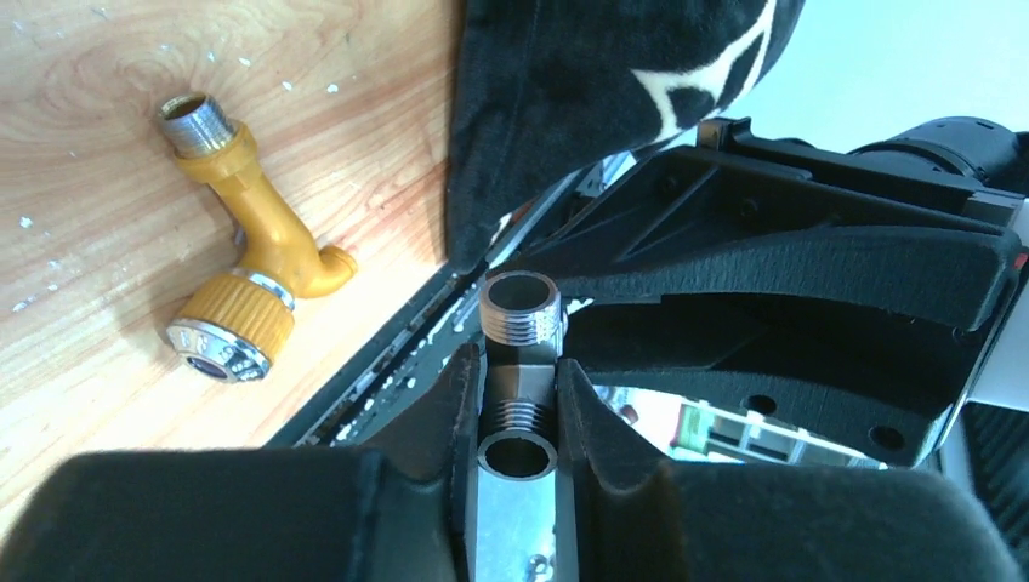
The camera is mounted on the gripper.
required jaw opening for the silver threaded fitting at 198,127: 2.0 cm
deeper of the silver-grey fitting at 519,296 and the brass-orange bent spout at 229,327: the brass-orange bent spout
